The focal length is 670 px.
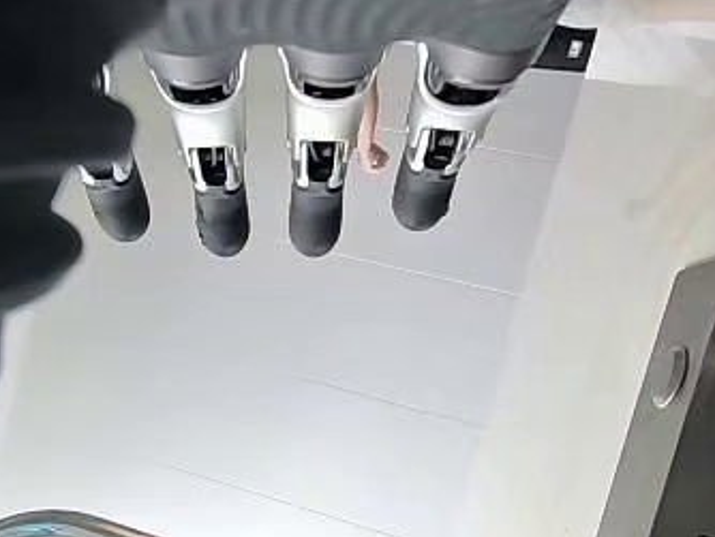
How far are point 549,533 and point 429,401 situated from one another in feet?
2.83

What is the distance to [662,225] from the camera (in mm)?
546

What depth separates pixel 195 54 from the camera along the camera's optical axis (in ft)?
0.31

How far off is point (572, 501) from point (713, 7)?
399 mm

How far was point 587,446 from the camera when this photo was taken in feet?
1.89

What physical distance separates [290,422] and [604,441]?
0.95 metres

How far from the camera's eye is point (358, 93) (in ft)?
0.48

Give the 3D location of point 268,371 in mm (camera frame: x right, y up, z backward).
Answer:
(-193, -221, -1415)

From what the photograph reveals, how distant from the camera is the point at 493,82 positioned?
0.403 ft

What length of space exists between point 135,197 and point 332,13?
0.292ft

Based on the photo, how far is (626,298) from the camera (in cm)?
58.5

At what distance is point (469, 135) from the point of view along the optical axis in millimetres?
155

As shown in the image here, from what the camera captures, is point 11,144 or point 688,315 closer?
point 11,144

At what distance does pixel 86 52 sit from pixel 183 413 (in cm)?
143.8

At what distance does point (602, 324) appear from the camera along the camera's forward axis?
2.081ft

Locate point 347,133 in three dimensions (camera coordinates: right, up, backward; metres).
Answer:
(-0.003, 0.030, -0.157)

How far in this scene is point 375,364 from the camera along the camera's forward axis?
1.44 m

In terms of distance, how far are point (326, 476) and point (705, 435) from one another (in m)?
1.12

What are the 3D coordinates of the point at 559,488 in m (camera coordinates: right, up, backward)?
(0.178, -0.200, -0.625)
